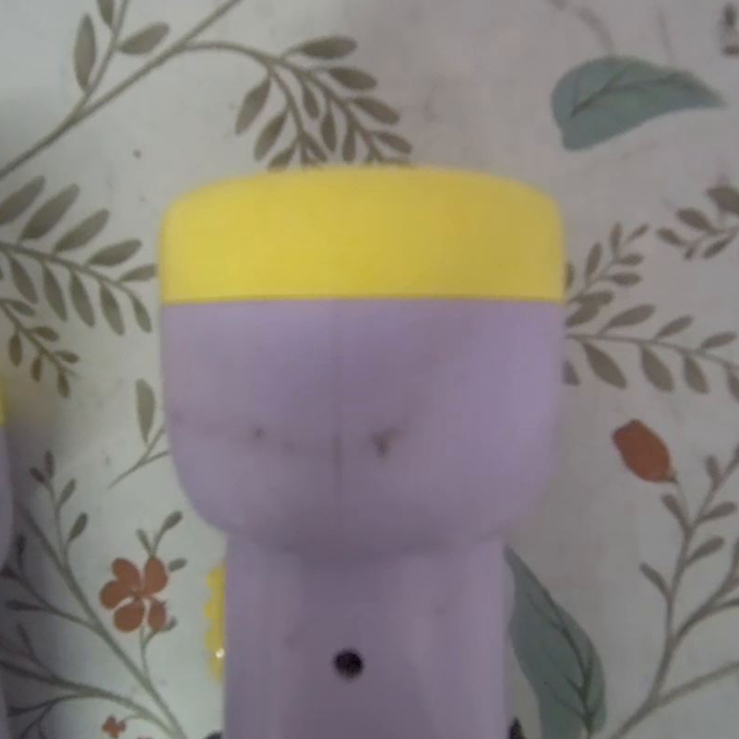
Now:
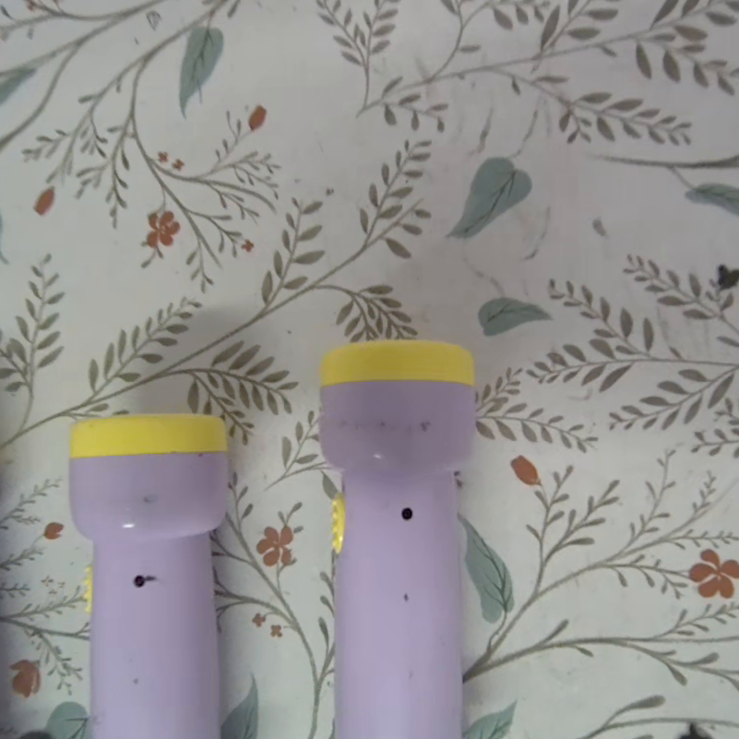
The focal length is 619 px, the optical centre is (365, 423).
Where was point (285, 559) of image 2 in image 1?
[155, 620]
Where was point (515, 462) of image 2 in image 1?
[622, 435]
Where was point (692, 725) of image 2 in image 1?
out of view
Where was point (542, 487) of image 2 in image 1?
[678, 488]
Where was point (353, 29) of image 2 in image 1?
out of view
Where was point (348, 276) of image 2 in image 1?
[257, 18]
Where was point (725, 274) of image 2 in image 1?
out of view
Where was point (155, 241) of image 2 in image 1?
out of view
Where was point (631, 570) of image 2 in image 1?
out of view
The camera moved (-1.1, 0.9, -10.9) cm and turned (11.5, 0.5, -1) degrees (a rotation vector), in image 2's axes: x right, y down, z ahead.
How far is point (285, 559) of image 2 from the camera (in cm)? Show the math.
In image 1: (155, 620)
Lens distortion: small, but non-square pixels can throw off triangulation
Estimated depth ≈ 20.9 cm
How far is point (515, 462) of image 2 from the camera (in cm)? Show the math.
In image 1: (622, 435)
Lens distortion: small
With the camera's turn undone = (622, 435) rotated by (-11.5, -0.5, 1) degrees = (621, 566)
Shift in x = 621 - 515 = 106 px
Pixels from centre = 621 - 365 = 256 px
Depth = (focal length · move right - pixels from centre · move ahead) / shift = (619 · (-1.1) - 256 · (-10.9)) / 106 = (-680.9 - (-2790.4)) / 106 = 2109.5 / 106 = 19.9 cm
